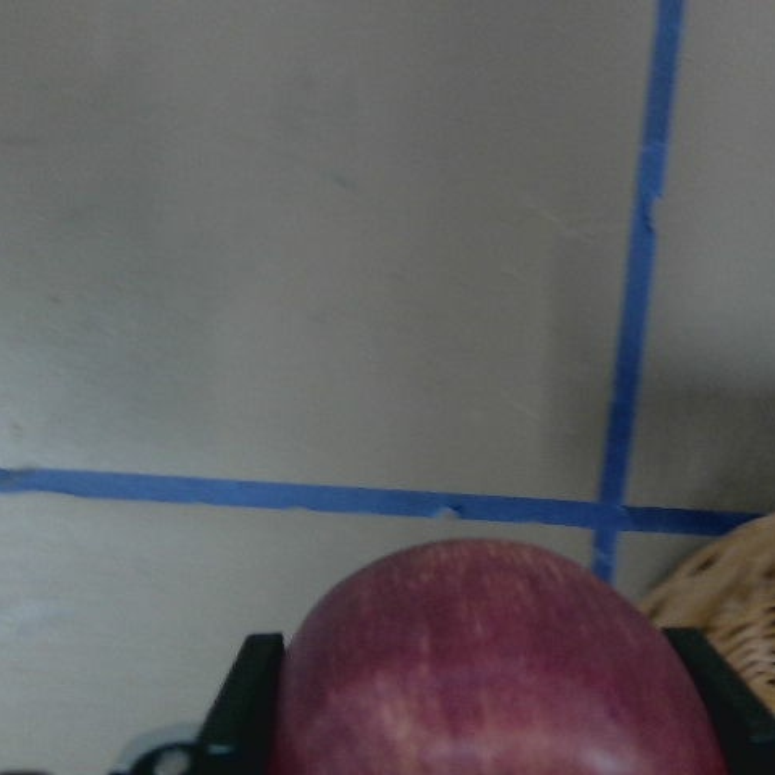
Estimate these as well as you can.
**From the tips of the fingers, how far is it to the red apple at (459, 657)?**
0.029 m.

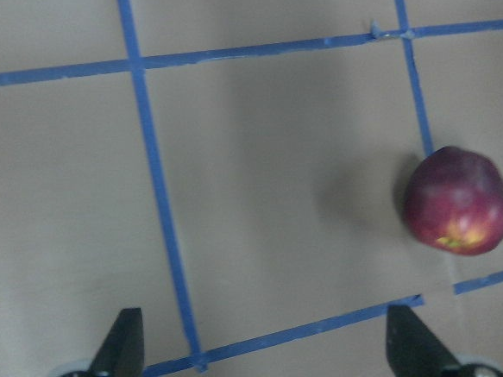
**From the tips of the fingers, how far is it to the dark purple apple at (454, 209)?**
0.227 m.

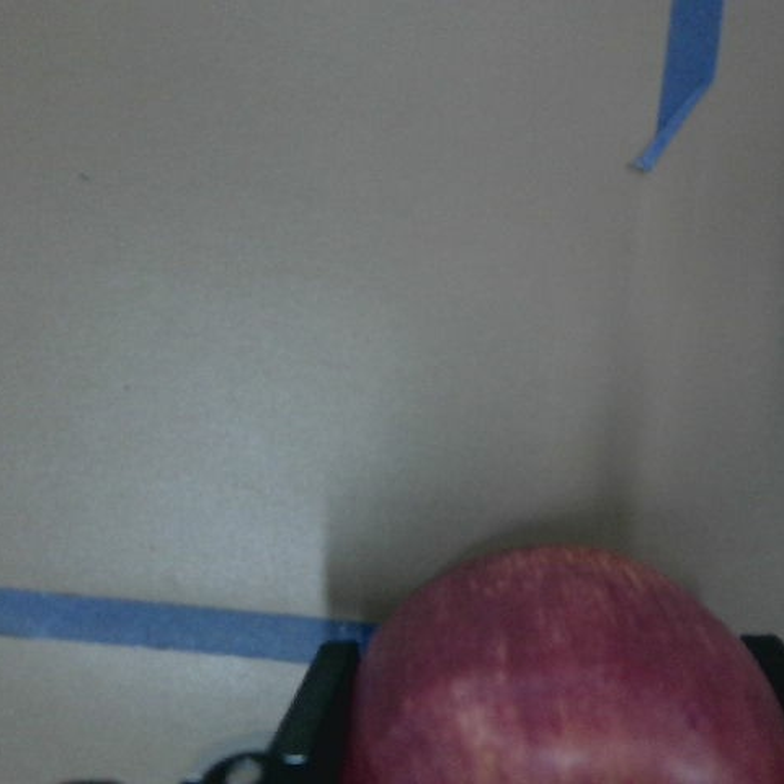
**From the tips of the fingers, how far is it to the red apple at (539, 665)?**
0.047 m.

